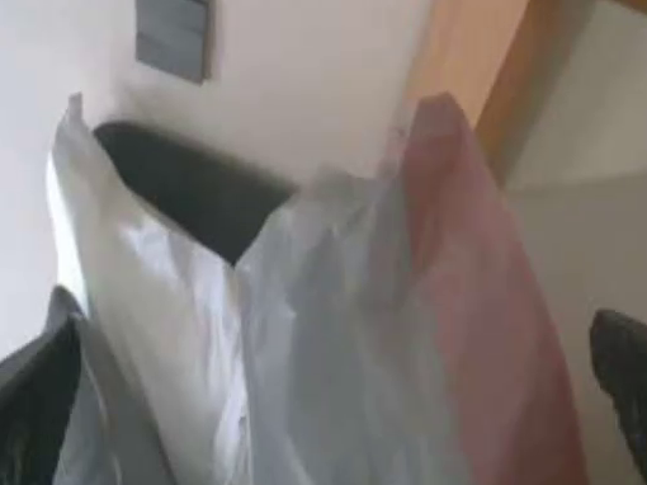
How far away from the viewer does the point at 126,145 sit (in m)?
0.843

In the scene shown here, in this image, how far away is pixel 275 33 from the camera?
72.8 centimetres

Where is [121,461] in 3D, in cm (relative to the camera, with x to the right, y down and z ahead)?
(-18.5, 15.0, 53.9)

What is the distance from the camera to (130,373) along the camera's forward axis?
1.995ft

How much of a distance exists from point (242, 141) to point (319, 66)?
0.139 meters

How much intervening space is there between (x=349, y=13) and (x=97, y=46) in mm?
329

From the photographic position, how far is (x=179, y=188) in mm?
843

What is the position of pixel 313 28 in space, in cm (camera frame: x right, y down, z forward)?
(-1.2, -18.0, 71.7)

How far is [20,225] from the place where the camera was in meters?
0.999

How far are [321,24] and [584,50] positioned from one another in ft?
1.416

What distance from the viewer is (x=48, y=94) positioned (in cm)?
84.2

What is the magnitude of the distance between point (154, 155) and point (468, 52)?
0.546m

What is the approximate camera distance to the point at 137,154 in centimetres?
84.5

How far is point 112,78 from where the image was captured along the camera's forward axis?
2.653 ft

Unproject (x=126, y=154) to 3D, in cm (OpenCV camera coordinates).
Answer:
(-27.1, -9.0, 83.9)

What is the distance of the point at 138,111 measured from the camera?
0.828m

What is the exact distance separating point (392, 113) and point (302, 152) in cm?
12.7
